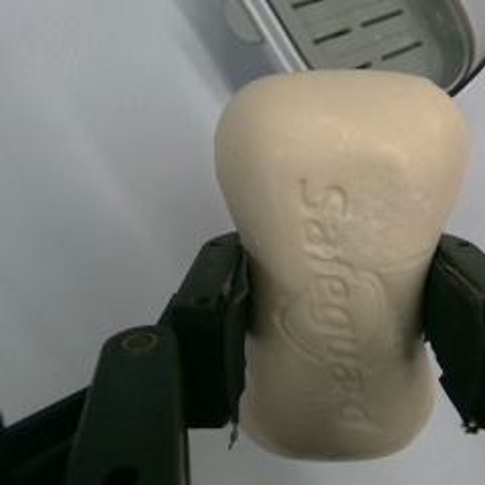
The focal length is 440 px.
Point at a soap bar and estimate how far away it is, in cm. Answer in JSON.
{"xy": [342, 142], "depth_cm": 7.5}
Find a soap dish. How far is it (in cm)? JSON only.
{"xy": [431, 39], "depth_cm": 21.4}
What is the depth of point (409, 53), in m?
0.212
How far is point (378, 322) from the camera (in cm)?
8.6
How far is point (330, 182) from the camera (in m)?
0.077
